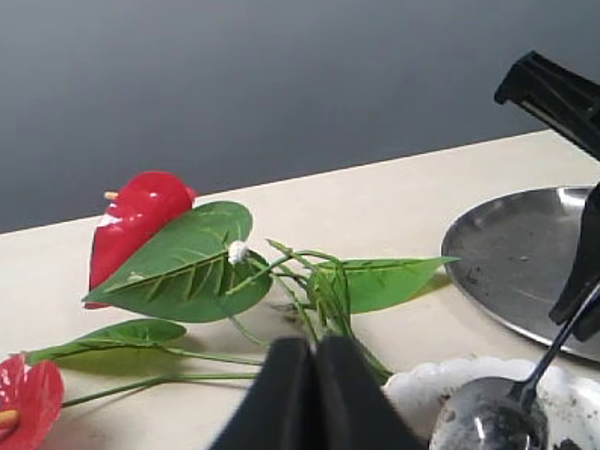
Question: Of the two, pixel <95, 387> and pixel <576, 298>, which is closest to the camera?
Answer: pixel <576, 298>

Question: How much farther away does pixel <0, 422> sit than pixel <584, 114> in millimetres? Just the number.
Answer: 98

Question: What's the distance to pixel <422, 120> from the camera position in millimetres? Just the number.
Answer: 1058

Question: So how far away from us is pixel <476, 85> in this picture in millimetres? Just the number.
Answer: 1063

